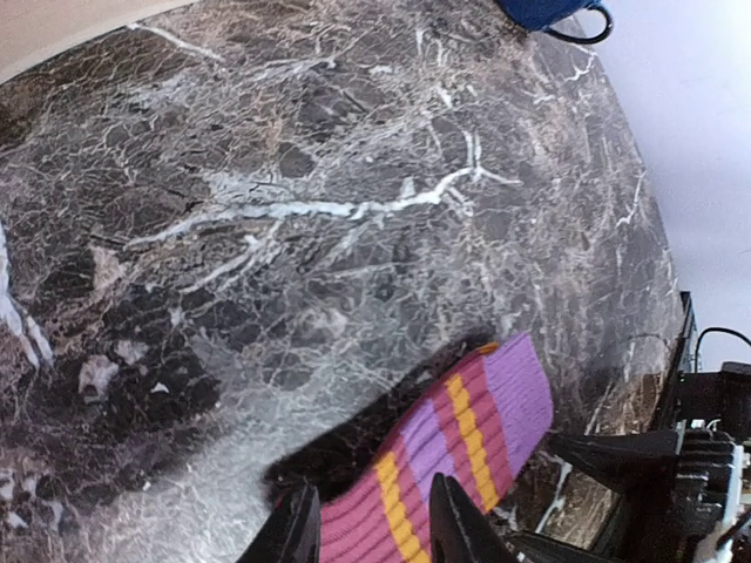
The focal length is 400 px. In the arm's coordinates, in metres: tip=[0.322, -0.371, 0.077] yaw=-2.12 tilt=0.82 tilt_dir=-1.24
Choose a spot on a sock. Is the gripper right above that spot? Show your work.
Sock: pixel (475, 427)
Spot straight below the gripper: (279, 446)
Error right in the image ~ 0.092 m
Error up in the image ~ -0.001 m
Image right, in the arm's axes = (cos(yaw), sin(yaw)) = (cos(-2.12), sin(-2.12)) = (-0.522, -0.853)
Image up, in the arm's axes = (-sin(yaw), cos(yaw)) = (0.853, -0.522)
Move = error right * image right + error up * image up = 0.092 * (-0.522, -0.853) + (-0.001) * (0.853, -0.522) = (-0.049, -0.078) m
Target = tip + move = (0.322, -0.371) + (-0.049, -0.078) = (0.273, -0.449) m
Length of the move = sqrt((-0.049)**2 + (-0.078)**2) = 0.092 m
Lined up (within 0.02 m)? 0.092 >= 0.02, so no
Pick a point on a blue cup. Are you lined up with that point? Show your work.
Blue cup: pixel (533, 20)
Spot straight below the gripper: (279, 446)
Error right in the image ~ 0.203 m
Error up in the image ~ 0.313 m
Image right, in the arm's axes = (cos(yaw), sin(yaw)) = (cos(-2.12), sin(-2.12)) = (-0.522, -0.853)
Image up, in the arm's axes = (-sin(yaw), cos(yaw)) = (0.853, -0.522)
Move = error right * image right + error up * image up = 0.203 * (-0.522, -0.853) + 0.313 * (0.853, -0.522) = (0.161, -0.337) m
Target = tip + move = (0.322, -0.371) + (0.161, -0.337) = (0.483, -0.708) m
Length of the move = sqrt(0.161**2 + (-0.337)**2) = 0.373 m
Lined up (within 0.02 m)? 0.373 >= 0.02, so no
